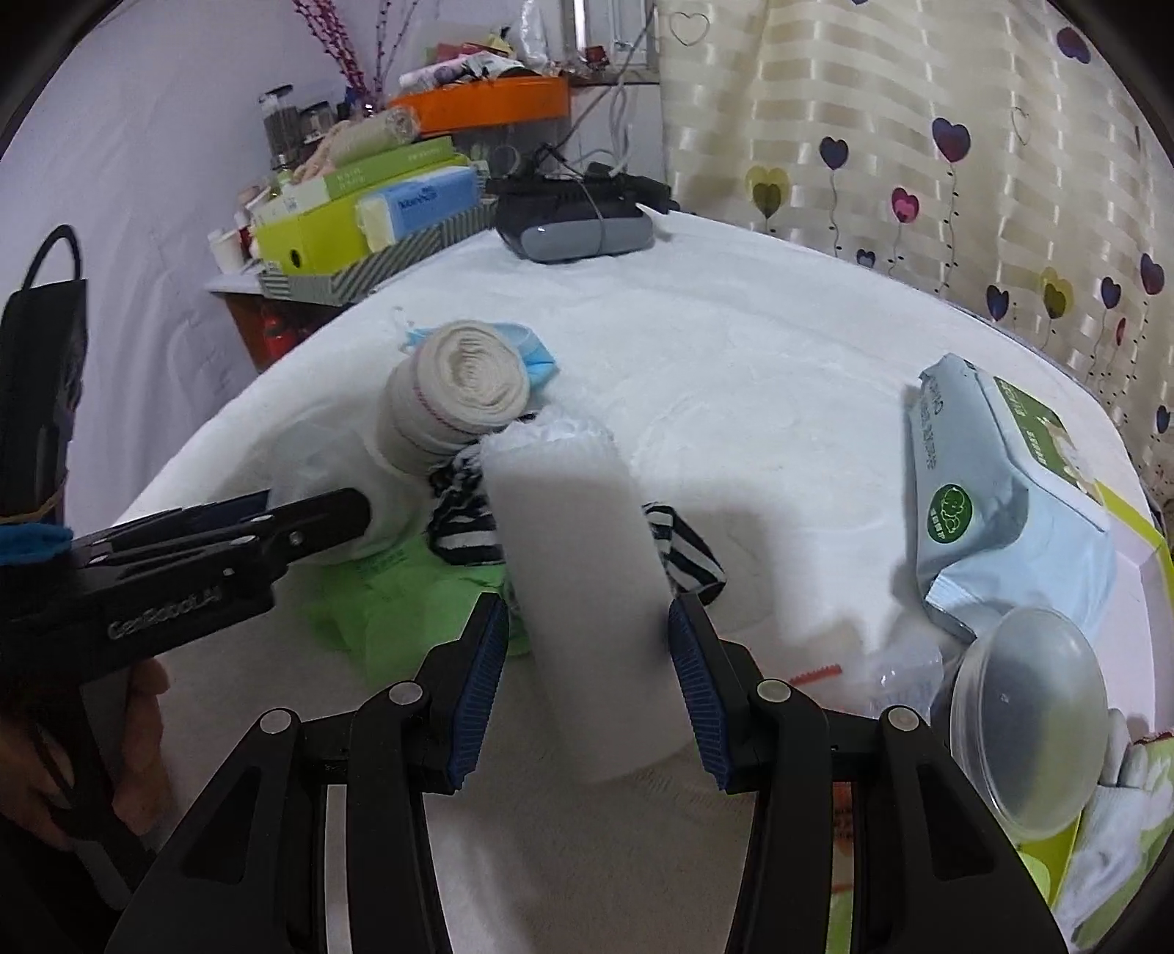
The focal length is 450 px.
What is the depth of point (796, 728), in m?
0.064
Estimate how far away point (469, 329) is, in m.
0.152
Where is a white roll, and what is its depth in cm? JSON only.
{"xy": [580, 580], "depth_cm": 10.8}
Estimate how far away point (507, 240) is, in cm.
37.1
